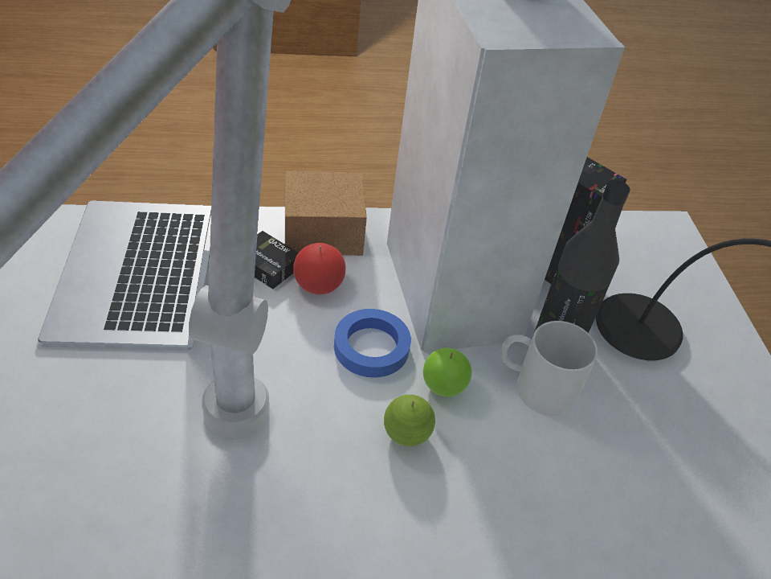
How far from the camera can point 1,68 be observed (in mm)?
2777

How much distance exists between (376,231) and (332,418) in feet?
1.308

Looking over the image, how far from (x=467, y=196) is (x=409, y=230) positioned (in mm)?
225

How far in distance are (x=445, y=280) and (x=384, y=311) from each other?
0.511 feet

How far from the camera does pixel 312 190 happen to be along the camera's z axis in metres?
1.234

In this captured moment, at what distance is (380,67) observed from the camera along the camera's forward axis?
304.4 centimetres

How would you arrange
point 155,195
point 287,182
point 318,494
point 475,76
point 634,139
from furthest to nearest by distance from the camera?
point 634,139
point 155,195
point 287,182
point 318,494
point 475,76

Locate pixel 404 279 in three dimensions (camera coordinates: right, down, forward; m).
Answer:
(0.030, -0.016, 1.188)

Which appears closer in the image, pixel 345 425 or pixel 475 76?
pixel 475 76

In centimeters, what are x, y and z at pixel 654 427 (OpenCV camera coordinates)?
(38.3, 19.6, 106.8)

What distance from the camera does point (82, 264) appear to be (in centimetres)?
116.7

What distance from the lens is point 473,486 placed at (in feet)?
3.194

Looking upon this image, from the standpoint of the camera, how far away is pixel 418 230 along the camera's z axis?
1.079 m

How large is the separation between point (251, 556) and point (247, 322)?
0.909ft

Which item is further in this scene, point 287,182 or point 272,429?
point 287,182

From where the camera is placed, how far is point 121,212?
4.133 feet

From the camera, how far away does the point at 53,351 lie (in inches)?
41.74
